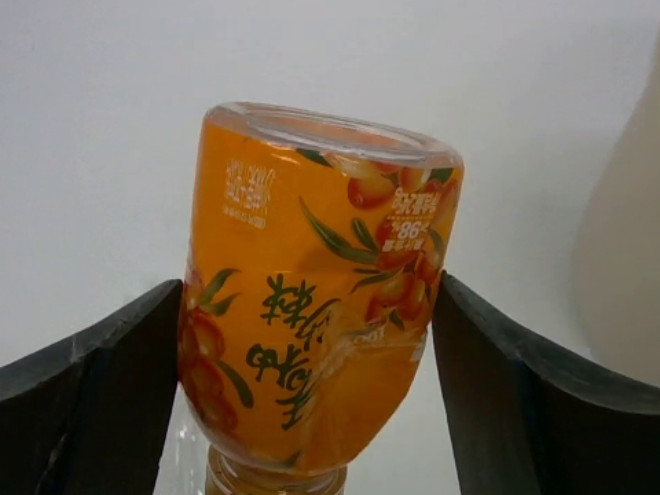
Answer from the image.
(1) How far from the camera would you say the spot at x=330, y=235 is, in mm? Leave out the unit.
Solution: 104
(2) The orange-labelled bottle near x=315, y=312 — depth, in mm? Leave out the unit.
Solution: 111
(3) Find the depth of the spot at x=290, y=242. (in mm) Leave out the unit.
Solution: 105
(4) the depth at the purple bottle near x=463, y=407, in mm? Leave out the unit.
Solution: no purple bottle in view
